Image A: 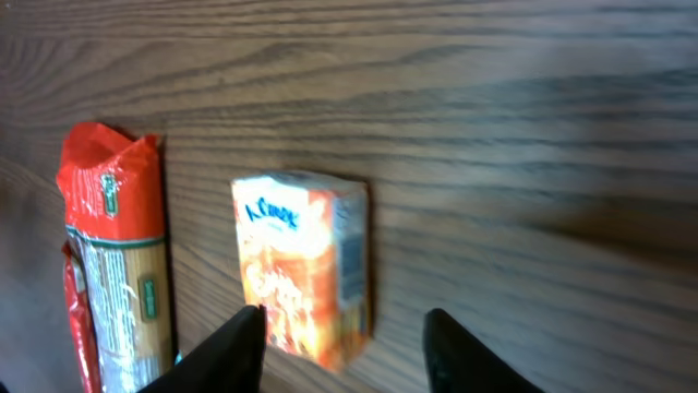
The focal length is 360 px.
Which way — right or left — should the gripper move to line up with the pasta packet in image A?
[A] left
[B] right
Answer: [A]
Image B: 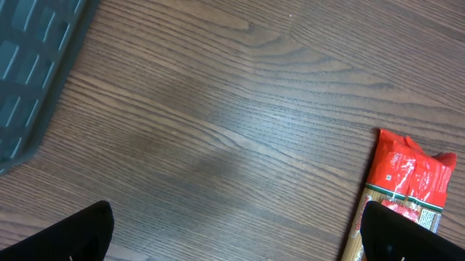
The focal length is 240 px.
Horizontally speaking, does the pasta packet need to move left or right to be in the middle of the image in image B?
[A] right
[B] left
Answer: [B]
